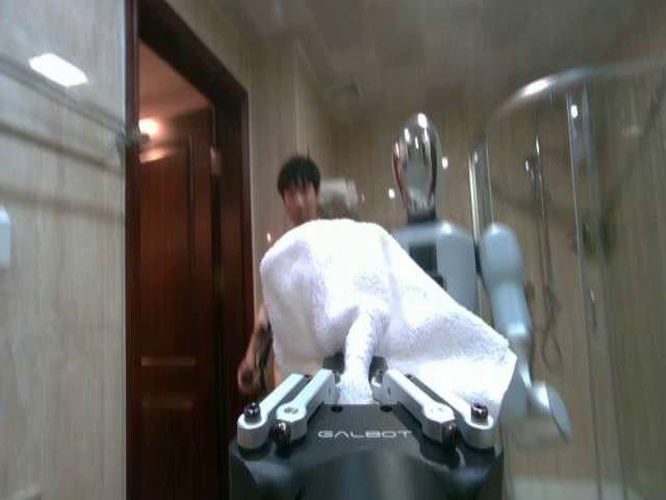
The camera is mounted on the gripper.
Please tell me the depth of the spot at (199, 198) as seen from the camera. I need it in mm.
approx. 1859 millimetres
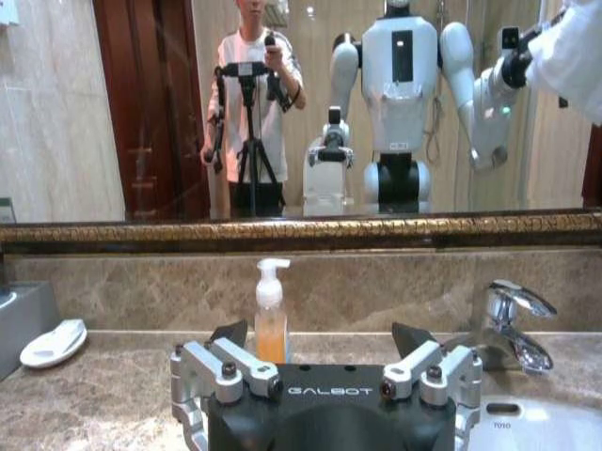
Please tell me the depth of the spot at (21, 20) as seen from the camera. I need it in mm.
approx. 859 millimetres
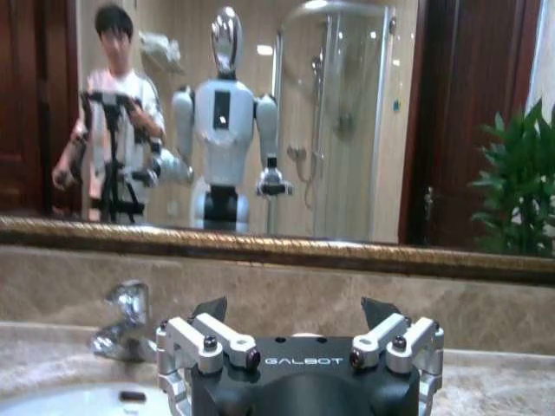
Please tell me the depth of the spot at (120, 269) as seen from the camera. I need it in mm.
approx. 589 millimetres
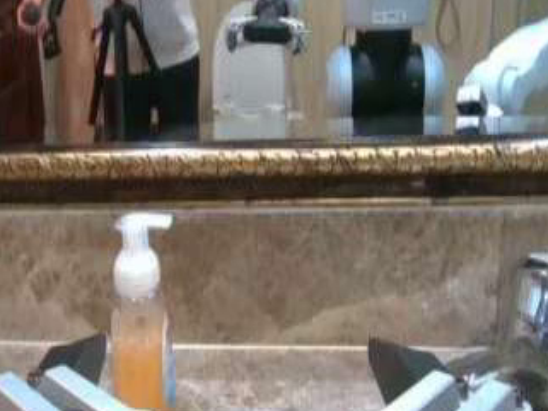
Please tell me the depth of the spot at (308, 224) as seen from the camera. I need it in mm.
approx. 595 millimetres
